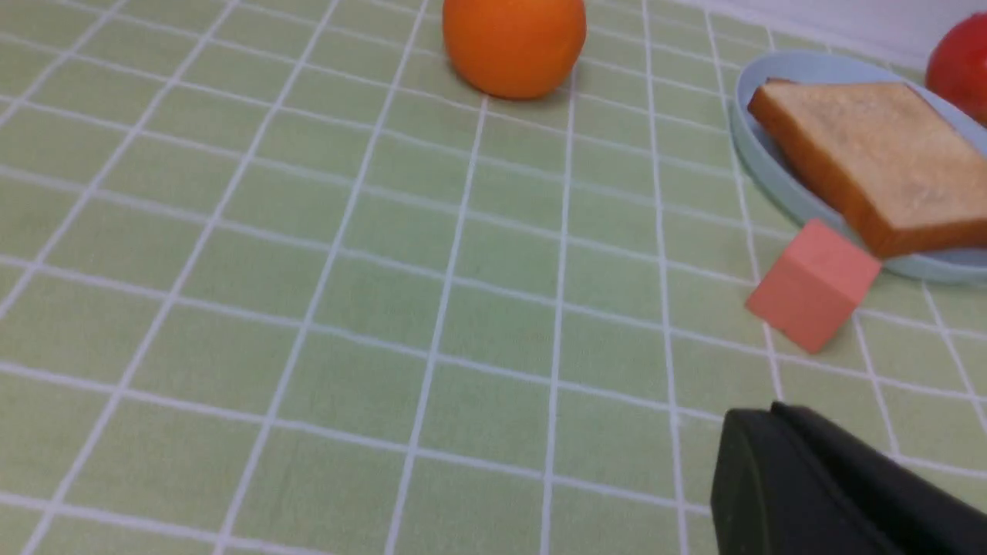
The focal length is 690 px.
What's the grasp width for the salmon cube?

approximately 0.035 m

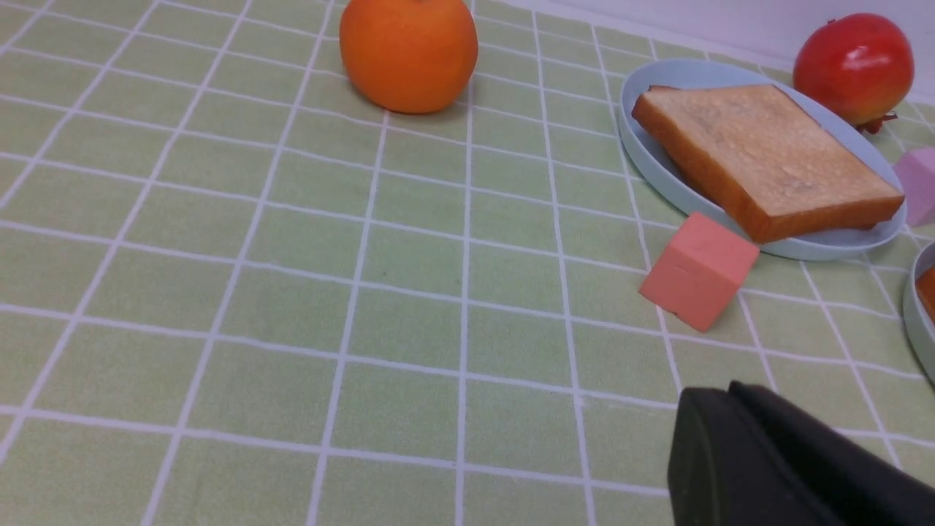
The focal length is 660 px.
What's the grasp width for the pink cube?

approximately 0.036 m

